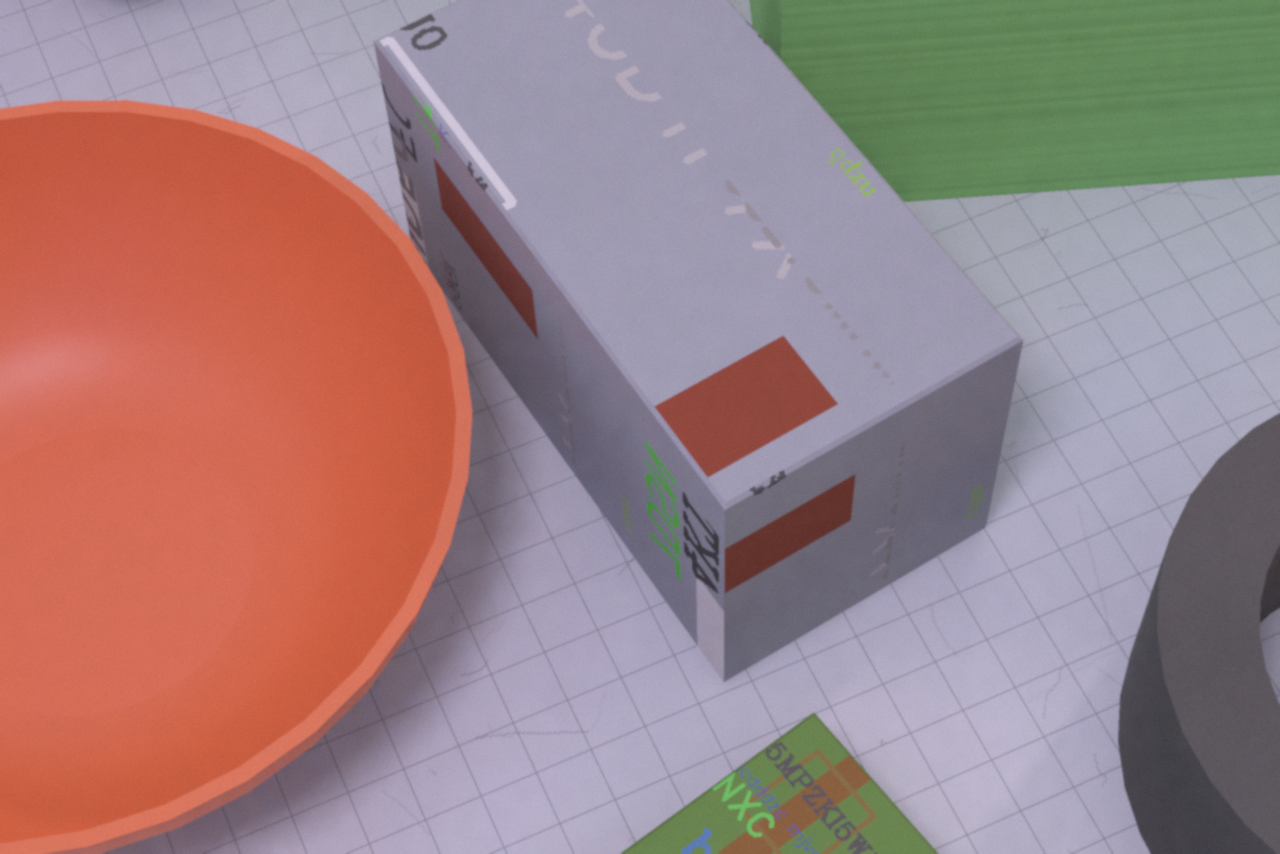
**I'd like the distance from the camera to the box at pixel (702, 302). [mm] Roughly is fine. Return JSON.**
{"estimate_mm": 432}

**I'd like the distance from the camera to the spot at pixel (1024, 147). [mm] Roughly is fine. Return JSON.**
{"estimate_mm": 517}

**I'd like the distance from the camera to the spot at pixel (270, 521). [mm] Roughly is fine. Return JSON.**
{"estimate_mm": 488}

**I'd like the distance from the camera to the spot at pixel (897, 107). [mm] Roughly is fine. Return JSON.**
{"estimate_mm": 502}

**I'd like the distance from the camera to the spot at pixel (892, 171). [mm] Roughly is fine. Return JSON.**
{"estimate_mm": 521}

**I'd like the distance from the camera to the spot at pixel (369, 436). [mm] Roughly is fine. Return JSON.**
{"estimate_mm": 480}

**Are the camera and the spot at pixel (246, 775) less than 200 mm apart? Return JSON.**
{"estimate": false}

**How far is the spot at pixel (816, 154) from where the picture was taken in mm? Roughly is fine. Return JSON.**
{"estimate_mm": 449}

